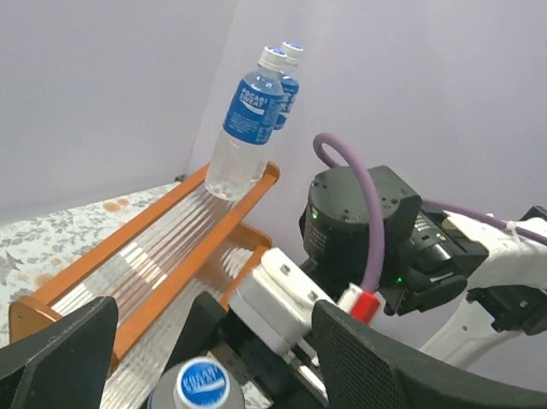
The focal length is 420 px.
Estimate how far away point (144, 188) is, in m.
1.14
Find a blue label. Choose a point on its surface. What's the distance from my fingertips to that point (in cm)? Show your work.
Where the fingertips would meet: at (211, 307), depth ≈ 14.9 cm
Blue label: at (253, 112), depth ≈ 53.8 cm
Forward = object depth - fingertip depth = 53.8 - 14.9 = 38.9 cm
Right of the fingertips ≈ 5.0 cm
Down from the fingertips ≈ -20.2 cm
Straight-line distance = √(forward² + right² + down²) = √(38.9² + 5.0² + (-20.2)²) = 44.1 cm
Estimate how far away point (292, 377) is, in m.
0.25
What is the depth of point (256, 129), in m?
0.55
